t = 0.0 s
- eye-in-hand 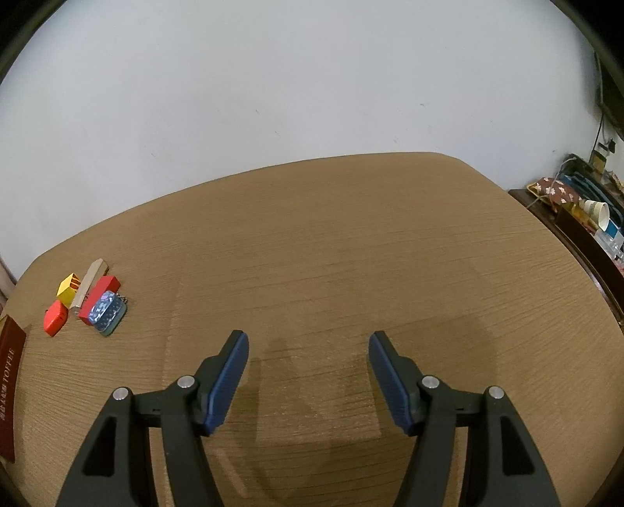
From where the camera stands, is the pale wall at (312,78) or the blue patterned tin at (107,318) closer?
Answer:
The blue patterned tin.
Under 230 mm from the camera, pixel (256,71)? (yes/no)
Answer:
No.
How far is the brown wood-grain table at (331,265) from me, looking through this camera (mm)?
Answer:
222 mm.
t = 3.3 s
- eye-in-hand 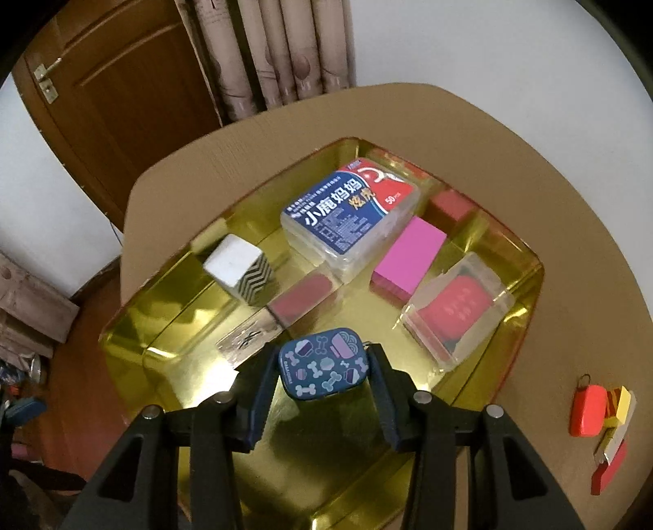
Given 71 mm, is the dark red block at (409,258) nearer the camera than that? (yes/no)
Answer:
No.
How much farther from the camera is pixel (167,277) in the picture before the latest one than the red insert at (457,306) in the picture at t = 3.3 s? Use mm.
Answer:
88 mm.
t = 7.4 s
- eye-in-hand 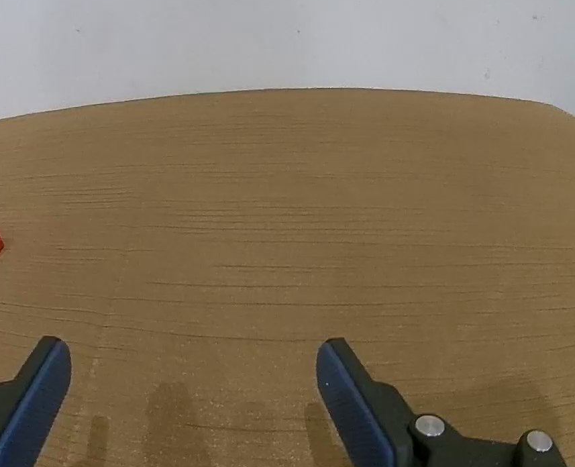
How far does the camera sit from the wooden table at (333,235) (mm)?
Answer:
268 mm.
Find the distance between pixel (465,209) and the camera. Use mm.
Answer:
291 mm.
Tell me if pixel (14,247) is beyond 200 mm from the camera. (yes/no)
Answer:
Yes.
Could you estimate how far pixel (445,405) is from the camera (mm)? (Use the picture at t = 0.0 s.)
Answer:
62 mm.
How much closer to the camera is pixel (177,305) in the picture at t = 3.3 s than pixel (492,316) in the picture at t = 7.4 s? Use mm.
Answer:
64 mm.
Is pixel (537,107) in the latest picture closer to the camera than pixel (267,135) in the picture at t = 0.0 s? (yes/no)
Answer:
No.
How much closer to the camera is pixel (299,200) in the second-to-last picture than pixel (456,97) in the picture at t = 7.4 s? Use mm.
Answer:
278 mm.
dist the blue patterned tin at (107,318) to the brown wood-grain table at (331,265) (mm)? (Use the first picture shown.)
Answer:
238 mm.
